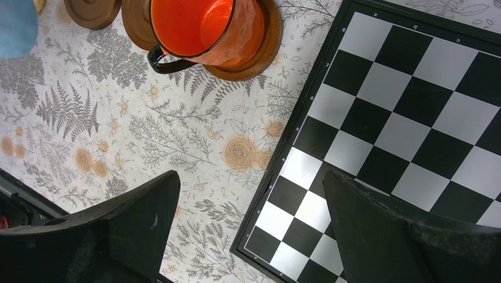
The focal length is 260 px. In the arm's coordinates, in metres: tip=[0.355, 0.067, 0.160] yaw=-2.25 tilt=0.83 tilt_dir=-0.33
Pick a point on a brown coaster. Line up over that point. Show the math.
Brown coaster: at (240, 73)
Going straight down, the gripper lands at: (298, 148)
Offset right in the picture ≈ -0.069 m
Offset up in the picture ≈ 0.086 m
Picture right, in the arm's axes = (cos(yaw), sin(yaw)) = (cos(-2.25), sin(-2.25)) = (-0.628, -0.778)
Picture up, in the arm's axes = (-sin(yaw), cos(yaw)) = (0.778, -0.628)
Move = offset right × picture right + offset up × picture up = -0.069 × (-0.628, -0.778) + 0.086 × (0.778, -0.628) = (0.110, 0.000) m
New position = tip + move = (0.355, 0.067) + (0.110, 0.000) = (0.465, 0.067) m
Distance to move = √(0.110² + 0.000²) = 0.110 m
Lined up before moving (within 0.02 m)? 0.110 ≥ 0.02, so no
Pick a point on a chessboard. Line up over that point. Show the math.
Chessboard: at (395, 120)
Going straight down, the gripper lands at: (298, 148)
Offset right in the picture ≈ 0.092 m
Offset up in the picture ≈ 0.031 m
Picture right, in the arm's axes = (cos(yaw), sin(yaw)) = (cos(-2.25), sin(-2.25)) = (-0.628, -0.778)
Picture up, in the arm's axes = (-sin(yaw), cos(yaw)) = (0.778, -0.628)
Move = offset right × picture right + offset up × picture up = 0.092 × (-0.628, -0.778) + 0.031 × (0.778, -0.628) = (-0.034, -0.091) m
New position = tip + move = (0.355, 0.067) + (-0.034, -0.091) = (0.321, -0.024) m
Distance to move = √((-0.034)² + (-0.091)²) = 0.097 m
Lined up before moving (within 0.02 m)? 0.097 ≥ 0.02, so no
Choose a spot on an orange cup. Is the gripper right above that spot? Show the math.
Orange cup: at (207, 30)
Going straight down, the gripper lands at: (298, 148)
Offset right in the picture ≈ -0.107 m
Offset up in the picture ≈ 0.136 m
Picture right, in the arm's axes = (cos(yaw), sin(yaw)) = (cos(-2.25), sin(-2.25)) = (-0.628, -0.778)
Picture up, in the arm's axes = (-sin(yaw), cos(yaw)) = (0.778, -0.628)
Move = offset right × picture right + offset up × picture up = -0.107 × (-0.628, -0.778) + 0.136 × (0.778, -0.628) = (0.173, -0.002) m
New position = tip + move = (0.355, 0.067) + (0.173, -0.002) = (0.528, 0.065) m
Distance to move = √(0.173² + (-0.002)²) = 0.173 m
Lined up (within 0.02 m)? 0.173 ≥ 0.02, so no
